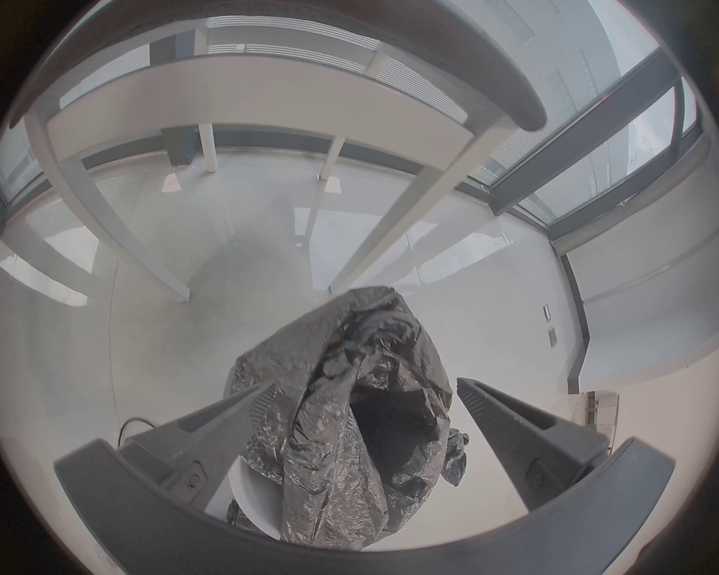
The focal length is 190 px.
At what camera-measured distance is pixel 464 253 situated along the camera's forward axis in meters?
0.706

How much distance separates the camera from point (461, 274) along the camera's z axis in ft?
2.159

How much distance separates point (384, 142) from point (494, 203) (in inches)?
47.75

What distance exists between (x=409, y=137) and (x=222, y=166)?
1.920 feet

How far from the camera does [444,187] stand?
15.8 cm

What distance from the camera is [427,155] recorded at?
12.6cm

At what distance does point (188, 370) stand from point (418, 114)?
49.1 centimetres

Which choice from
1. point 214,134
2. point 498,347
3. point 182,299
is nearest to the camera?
point 182,299

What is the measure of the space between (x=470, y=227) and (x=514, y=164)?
0.532m

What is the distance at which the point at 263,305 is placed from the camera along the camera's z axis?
0.381 metres

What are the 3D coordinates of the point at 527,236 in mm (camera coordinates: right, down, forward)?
(1271, -398, 1161)

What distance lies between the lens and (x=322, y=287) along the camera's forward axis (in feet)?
1.456

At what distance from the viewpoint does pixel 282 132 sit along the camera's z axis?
0.462 metres

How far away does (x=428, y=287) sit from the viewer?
1.891 feet

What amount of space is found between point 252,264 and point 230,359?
20.6cm

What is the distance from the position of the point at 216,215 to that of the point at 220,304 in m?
0.224

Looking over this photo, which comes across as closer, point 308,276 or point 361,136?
point 361,136

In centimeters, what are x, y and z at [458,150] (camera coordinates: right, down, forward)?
(7.6, -10.8, 12.0)

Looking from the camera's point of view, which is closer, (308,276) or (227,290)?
(227,290)

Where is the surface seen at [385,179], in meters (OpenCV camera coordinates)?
(0.094, -0.409, 0.659)

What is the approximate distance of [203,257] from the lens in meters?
0.354

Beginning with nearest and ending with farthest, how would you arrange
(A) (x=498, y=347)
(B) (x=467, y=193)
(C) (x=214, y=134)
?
(C) (x=214, y=134), (A) (x=498, y=347), (B) (x=467, y=193)

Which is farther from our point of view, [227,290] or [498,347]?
[498,347]
